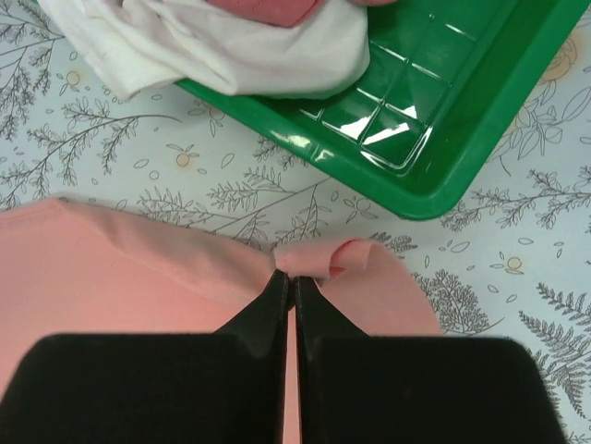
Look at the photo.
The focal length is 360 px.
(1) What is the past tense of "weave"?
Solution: Wove
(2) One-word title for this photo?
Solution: Fabrics
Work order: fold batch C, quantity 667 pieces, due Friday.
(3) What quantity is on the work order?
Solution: 667 pieces
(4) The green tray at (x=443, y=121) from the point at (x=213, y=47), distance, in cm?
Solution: Close to 12.7 cm.
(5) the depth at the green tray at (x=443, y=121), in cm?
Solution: Its depth is about 20.0 cm.
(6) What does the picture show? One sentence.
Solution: A dark gripper is over a piece of pink fabric on a plant-patterned surface, next to a green tray with white and reddish-pink cloth in it.
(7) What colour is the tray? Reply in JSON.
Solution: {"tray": "green"}
